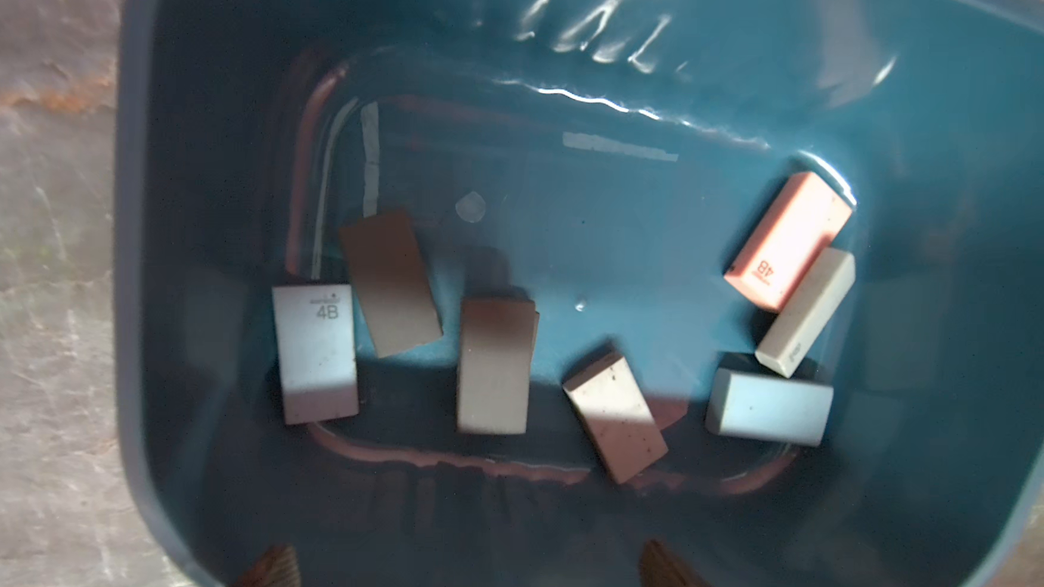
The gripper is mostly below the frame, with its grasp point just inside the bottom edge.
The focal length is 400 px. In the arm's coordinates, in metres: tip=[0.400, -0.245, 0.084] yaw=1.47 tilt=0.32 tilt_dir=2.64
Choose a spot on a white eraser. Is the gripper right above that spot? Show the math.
White eraser: at (310, 308)
Where the gripper would land: (446, 440)
Gap right in the picture ≈ -0.045 m
Gap up in the picture ≈ 0.051 m
Picture right, in the arm's axes = (cos(yaw), sin(yaw)) = (cos(1.47), sin(1.47)) = (0.101, 0.995)
Picture up, in the arm's axes = (-sin(yaw), cos(yaw)) = (-0.995, 0.101)
Move = gap right · picture right + gap up · picture up = -0.045 · (0.101, 0.995) + 0.051 · (-0.995, 0.101) = (-0.055, -0.040) m
Target = tip + move = (0.400, -0.245) + (-0.055, -0.040) = (0.345, -0.285) m
Length of the move = √((-0.055)² + (-0.040)²) = 0.068 m
Lined up (within 0.02 m)? 0.068 ≥ 0.02, so no
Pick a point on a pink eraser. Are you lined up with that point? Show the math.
Pink eraser: at (807, 214)
Where the gripper would land: (446, 440)
Gap right in the picture ≈ 0.136 m
Gap up in the picture ≈ 0.080 m
Picture right, in the arm's axes = (cos(yaw), sin(yaw)) = (cos(1.47), sin(1.47)) = (0.101, 0.995)
Picture up, in the arm's axes = (-sin(yaw), cos(yaw)) = (-0.995, 0.101)
Move = gap right · picture right + gap up · picture up = 0.136 · (0.101, 0.995) + 0.080 · (-0.995, 0.101) = (-0.066, 0.143) m
Target = tip + move = (0.400, -0.245) + (-0.066, 0.143) = (0.334, -0.102) m
Length of the move = √((-0.066)² + 0.143²) = 0.157 m
Lined up (within 0.02 m)? 0.157 ≥ 0.02, so no
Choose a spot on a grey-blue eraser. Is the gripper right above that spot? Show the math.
Grey-blue eraser: at (764, 407)
Where the gripper would land: (446, 440)
Gap right in the picture ≈ 0.128 m
Gap up in the picture ≈ 0.009 m
Picture right, in the arm's axes = (cos(yaw), sin(yaw)) = (cos(1.47), sin(1.47)) = (0.101, 0.995)
Picture up, in the arm's axes = (-sin(yaw), cos(yaw)) = (-0.995, 0.101)
Move = gap right · picture right + gap up · picture up = 0.128 · (0.101, 0.995) + 0.009 · (-0.995, 0.101) = (0.004, 0.128) m
Target = tip + move = (0.400, -0.245) + (0.004, 0.128) = (0.404, -0.117) m
Length of the move = √(0.004² + 0.128²) = 0.128 m
Lined up (within 0.02 m)? 0.128 ≥ 0.02, so no
